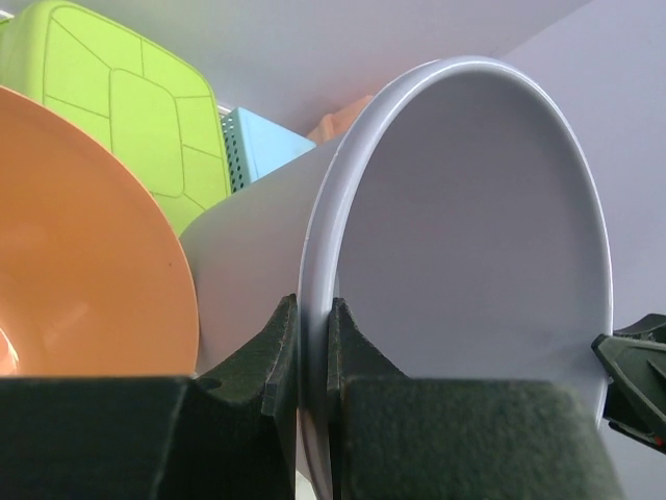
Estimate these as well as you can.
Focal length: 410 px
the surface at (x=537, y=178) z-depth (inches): 10.3
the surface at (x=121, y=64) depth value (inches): 19.3
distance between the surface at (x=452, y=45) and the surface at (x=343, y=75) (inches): 8.2
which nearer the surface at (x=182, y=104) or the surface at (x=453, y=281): surface at (x=453, y=281)
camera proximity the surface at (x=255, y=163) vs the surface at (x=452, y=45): surface at (x=255, y=163)
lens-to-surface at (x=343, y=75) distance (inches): 29.2
